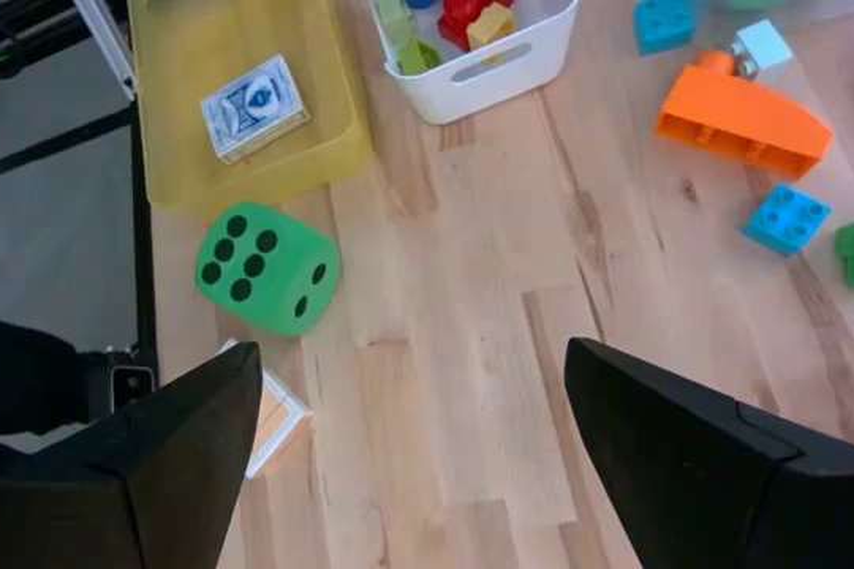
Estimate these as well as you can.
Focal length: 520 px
Which half of the picture would contain the green die at (269, 261), left or right, after a flip that keeps the left and right edges where they are? Left.
If the small blue block at (788, 218) is handed over to where the green die at (269, 261) sits, which way does it travel in the image, left or right? Left.
From the camera's view, does the small blue block at (788, 218) add to the count of things on the gripper's right side? Yes.
